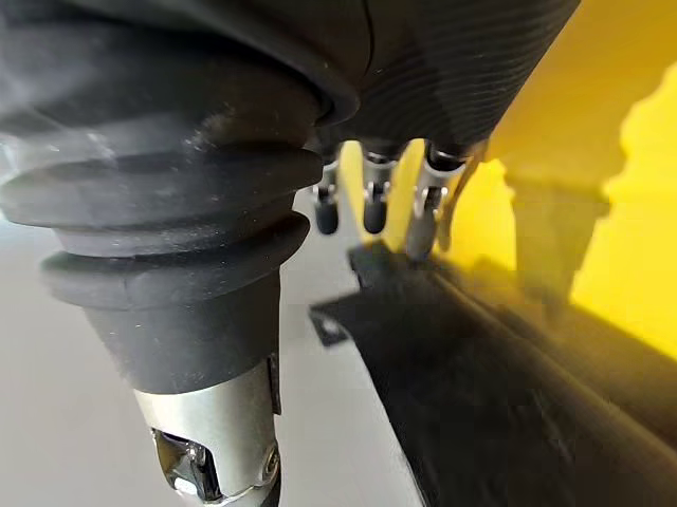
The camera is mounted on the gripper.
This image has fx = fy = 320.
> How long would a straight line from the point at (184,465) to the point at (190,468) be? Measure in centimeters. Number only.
0.2
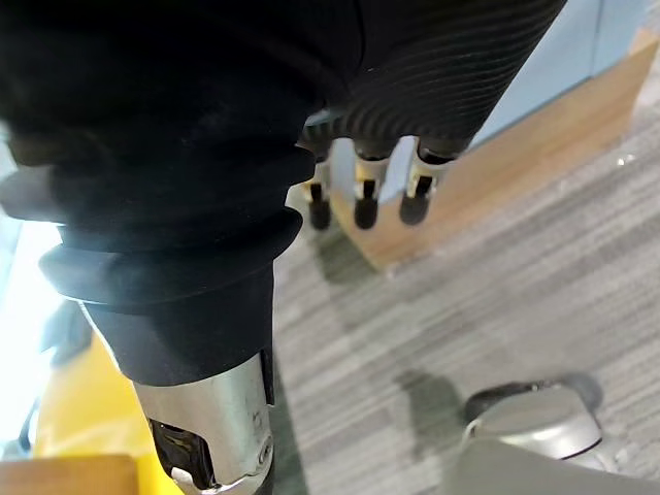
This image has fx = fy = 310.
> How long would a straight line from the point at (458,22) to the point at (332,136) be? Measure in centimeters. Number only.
5.1
